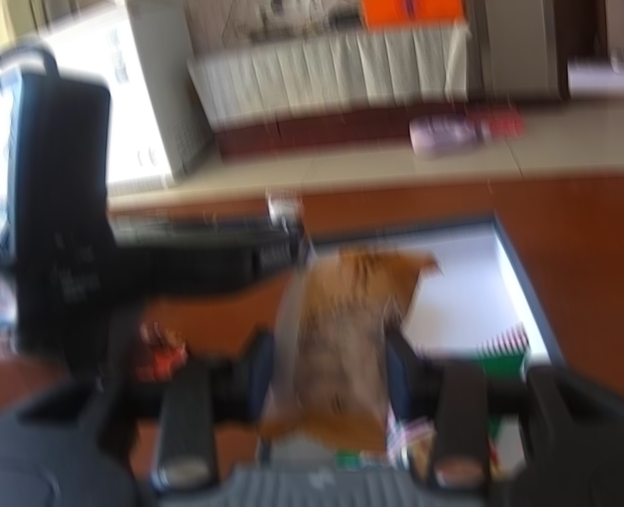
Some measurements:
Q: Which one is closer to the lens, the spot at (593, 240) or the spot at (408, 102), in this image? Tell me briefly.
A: The spot at (593, 240), by the look of it.
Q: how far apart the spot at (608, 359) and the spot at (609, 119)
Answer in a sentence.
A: The distance is about 7.0 feet.
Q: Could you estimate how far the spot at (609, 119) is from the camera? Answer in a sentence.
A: The depth is 6.1 feet.
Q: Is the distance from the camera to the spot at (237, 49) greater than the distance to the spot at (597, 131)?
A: yes
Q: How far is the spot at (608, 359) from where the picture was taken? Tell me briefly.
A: 0.9 feet.
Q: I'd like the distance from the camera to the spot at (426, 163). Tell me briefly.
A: 5.8 feet from the camera.
